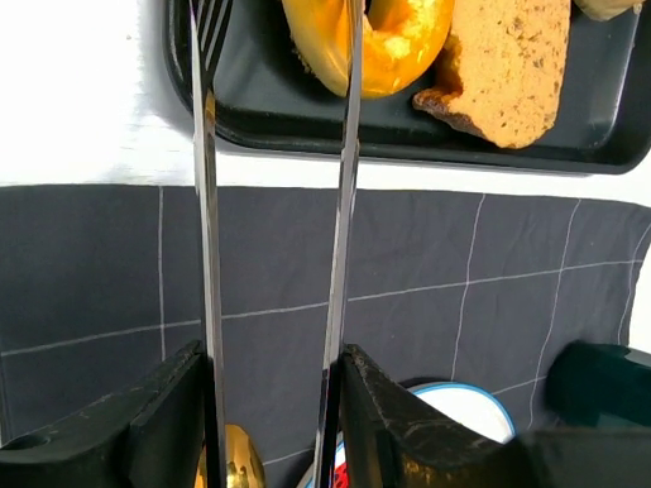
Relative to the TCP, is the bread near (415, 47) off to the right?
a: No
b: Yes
b
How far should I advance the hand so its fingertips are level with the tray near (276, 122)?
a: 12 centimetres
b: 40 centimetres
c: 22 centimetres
a
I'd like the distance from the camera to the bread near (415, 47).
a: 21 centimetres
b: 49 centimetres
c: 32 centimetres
a
